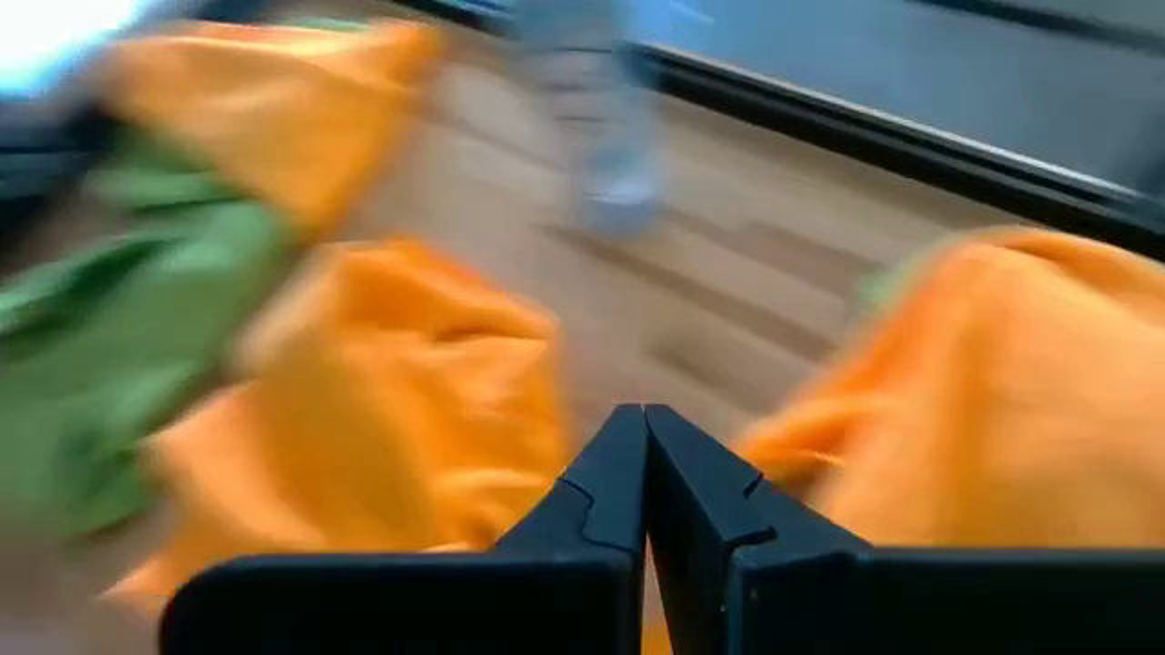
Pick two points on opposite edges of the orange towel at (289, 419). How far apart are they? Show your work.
Actual size: about 23.9 cm
Edges: (147, 446), (552, 371)
Apparent size = sqrt((552 - 147)^2 + (446 - 371)^2) = 412 px
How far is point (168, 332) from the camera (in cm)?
39.5
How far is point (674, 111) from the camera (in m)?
0.426
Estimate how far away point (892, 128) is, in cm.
36.9
